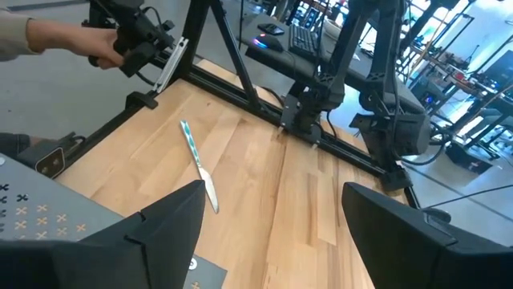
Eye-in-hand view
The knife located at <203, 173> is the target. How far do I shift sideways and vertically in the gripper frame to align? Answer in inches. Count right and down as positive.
[-4.2, 6.5]

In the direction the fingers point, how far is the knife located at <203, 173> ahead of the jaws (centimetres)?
34.5

